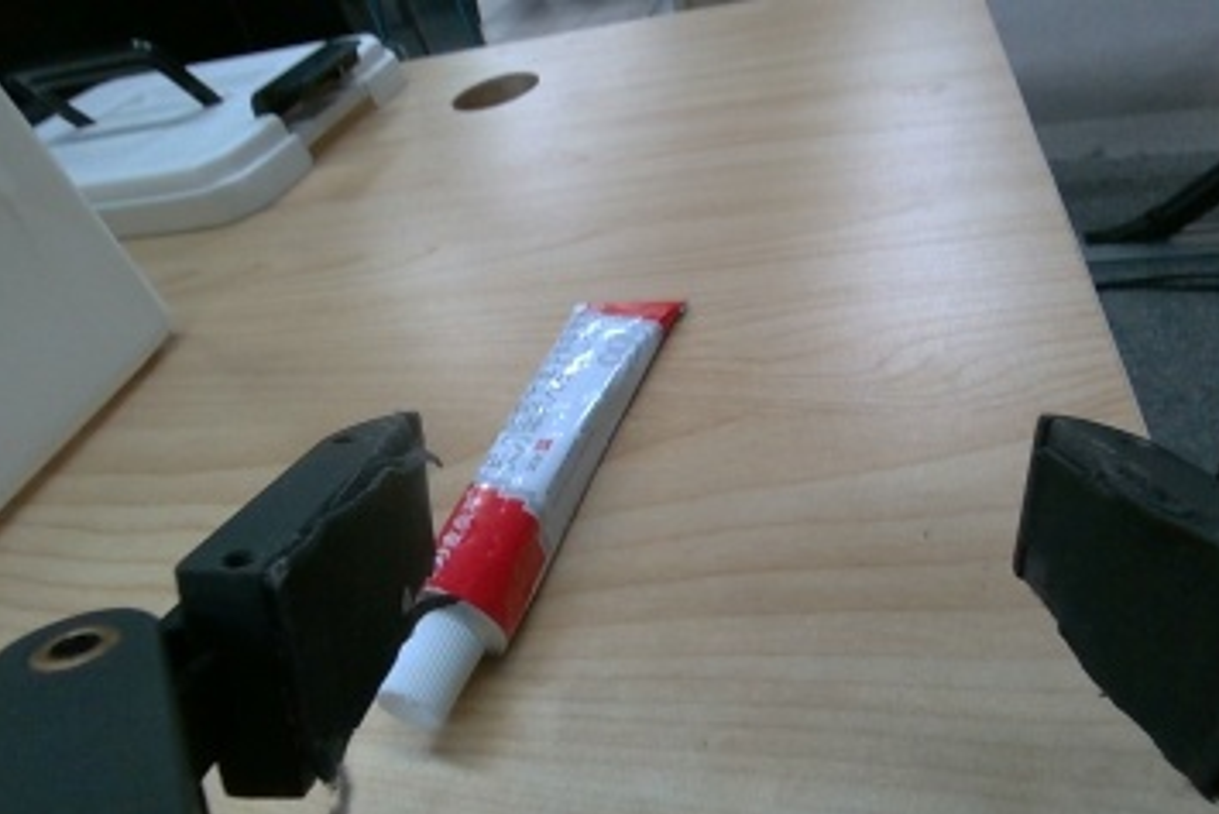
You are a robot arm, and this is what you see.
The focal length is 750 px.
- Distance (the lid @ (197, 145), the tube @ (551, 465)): 31 centimeters
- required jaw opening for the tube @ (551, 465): 2 centimeters
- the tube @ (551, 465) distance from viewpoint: 16 centimeters
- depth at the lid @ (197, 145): 35 centimeters
